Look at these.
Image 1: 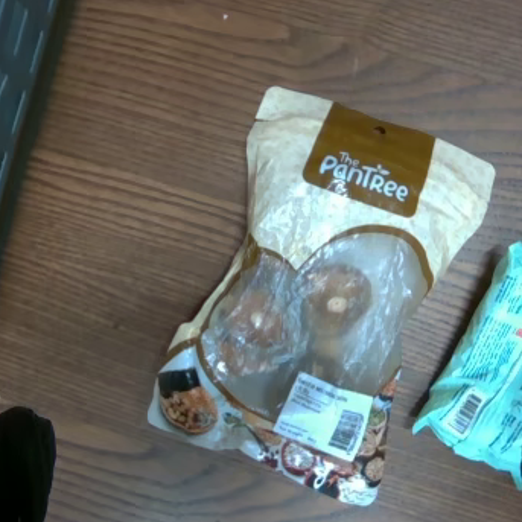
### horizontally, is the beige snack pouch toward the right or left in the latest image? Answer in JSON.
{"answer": "right"}

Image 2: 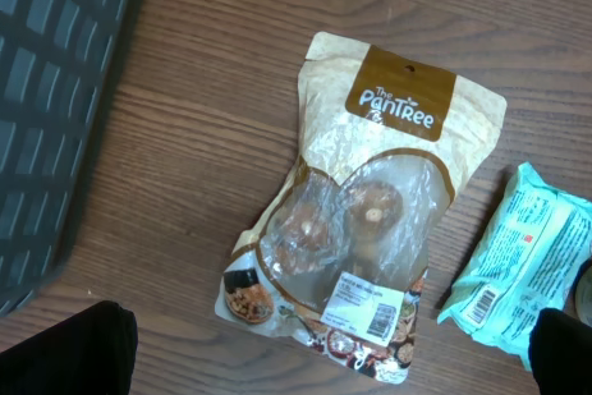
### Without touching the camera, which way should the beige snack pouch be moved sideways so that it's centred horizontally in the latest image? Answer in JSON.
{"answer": "left"}

